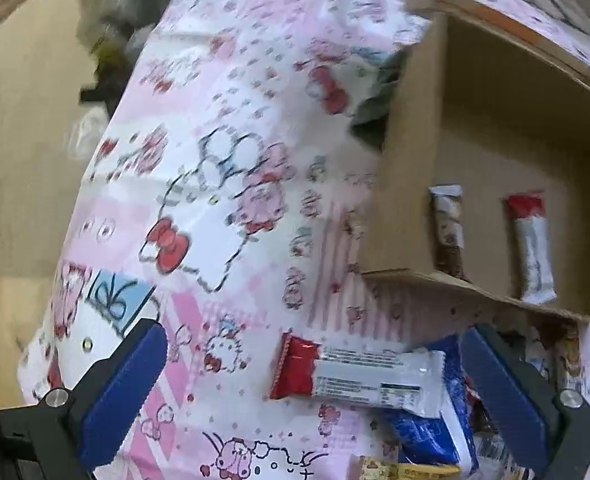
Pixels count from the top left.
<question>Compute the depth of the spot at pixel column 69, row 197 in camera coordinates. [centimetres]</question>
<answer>73.6 centimetres, roughly.</answer>
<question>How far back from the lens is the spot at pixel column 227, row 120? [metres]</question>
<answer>0.289 metres from the camera.</answer>
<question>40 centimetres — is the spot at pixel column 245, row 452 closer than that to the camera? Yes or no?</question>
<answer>yes</answer>
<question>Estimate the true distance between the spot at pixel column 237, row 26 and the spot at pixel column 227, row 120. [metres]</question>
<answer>Estimated: 0.148 metres.</answer>
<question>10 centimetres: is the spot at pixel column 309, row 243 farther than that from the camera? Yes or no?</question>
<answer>yes</answer>
